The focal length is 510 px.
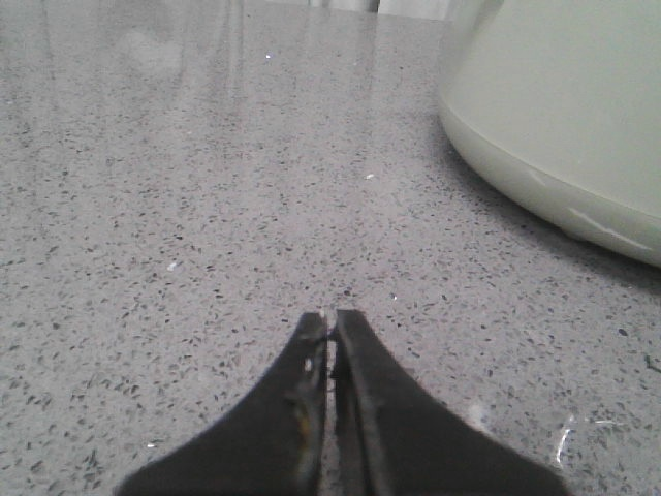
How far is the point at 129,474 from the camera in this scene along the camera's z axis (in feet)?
0.442

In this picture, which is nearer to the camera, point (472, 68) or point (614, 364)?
point (614, 364)

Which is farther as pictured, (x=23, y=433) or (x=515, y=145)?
(x=515, y=145)

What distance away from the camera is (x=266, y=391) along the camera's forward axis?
0.078 m

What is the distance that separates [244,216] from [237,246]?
2.3cm

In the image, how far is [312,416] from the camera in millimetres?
70

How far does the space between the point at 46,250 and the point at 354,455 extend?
17.1 centimetres

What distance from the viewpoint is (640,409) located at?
168mm

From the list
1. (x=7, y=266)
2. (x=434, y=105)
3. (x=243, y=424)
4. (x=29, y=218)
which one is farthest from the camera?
(x=434, y=105)

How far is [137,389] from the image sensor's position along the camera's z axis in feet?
0.511

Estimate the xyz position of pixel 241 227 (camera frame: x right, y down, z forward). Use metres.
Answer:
(-0.040, 0.000, 0.228)

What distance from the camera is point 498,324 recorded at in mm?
193

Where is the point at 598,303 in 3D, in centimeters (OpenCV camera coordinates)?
(10.9, 3.1, 20.9)

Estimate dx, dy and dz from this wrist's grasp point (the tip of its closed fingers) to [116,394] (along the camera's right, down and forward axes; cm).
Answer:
(-6.4, 1.7, 3.7)

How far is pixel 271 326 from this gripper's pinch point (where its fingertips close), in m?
0.069

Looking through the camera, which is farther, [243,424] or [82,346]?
[82,346]

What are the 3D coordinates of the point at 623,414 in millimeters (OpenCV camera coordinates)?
(94, 60, 166)

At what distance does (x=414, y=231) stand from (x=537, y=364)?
8.1 cm

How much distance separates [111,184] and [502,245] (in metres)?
0.187

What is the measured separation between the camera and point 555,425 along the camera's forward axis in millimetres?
160

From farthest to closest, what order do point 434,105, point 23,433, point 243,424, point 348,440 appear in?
point 434,105 > point 23,433 > point 348,440 > point 243,424

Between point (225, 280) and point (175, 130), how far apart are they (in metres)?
0.137

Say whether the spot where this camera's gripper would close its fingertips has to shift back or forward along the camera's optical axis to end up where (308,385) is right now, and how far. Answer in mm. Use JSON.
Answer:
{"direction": "back", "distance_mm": 37}

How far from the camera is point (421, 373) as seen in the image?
171mm

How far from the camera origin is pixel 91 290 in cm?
18.7

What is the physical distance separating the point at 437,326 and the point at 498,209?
0.097m

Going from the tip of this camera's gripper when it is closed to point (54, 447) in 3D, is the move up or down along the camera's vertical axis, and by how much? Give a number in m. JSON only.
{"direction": "down", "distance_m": 0.026}
